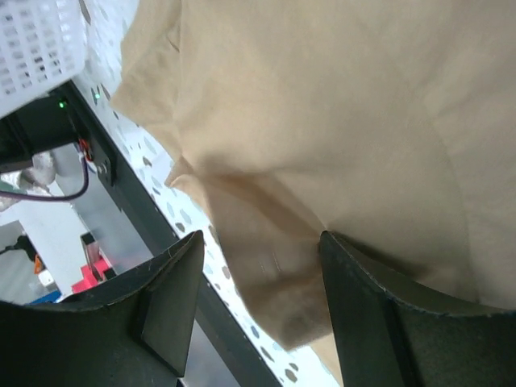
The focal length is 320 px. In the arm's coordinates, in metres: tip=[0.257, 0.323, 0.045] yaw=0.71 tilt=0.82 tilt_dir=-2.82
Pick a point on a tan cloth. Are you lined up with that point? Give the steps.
Tan cloth: pixel (357, 118)
Going straight down, the gripper lands at: (286, 219)
Gap right in the picture ≈ 0.025 m
Gap up in the picture ≈ 0.057 m
Picture right, in the arm's axes = (cos(yaw), sin(yaw)) = (cos(0.71), sin(0.71)) = (0.758, 0.652)
Picture up, in the arm's axes = (-sin(yaw), cos(yaw)) = (-0.652, 0.758)
Move = gap right · picture right + gap up · picture up = 0.025 · (0.758, 0.652) + 0.057 · (-0.652, 0.758) = (-0.018, 0.060) m
Target = tip + move = (0.257, 0.323) + (-0.018, 0.060) = (0.239, 0.383) m
Length of the move = √((-0.018)² + 0.060²) = 0.063 m
Lined up (within 0.02 m)? 0.063 ≥ 0.02, so no
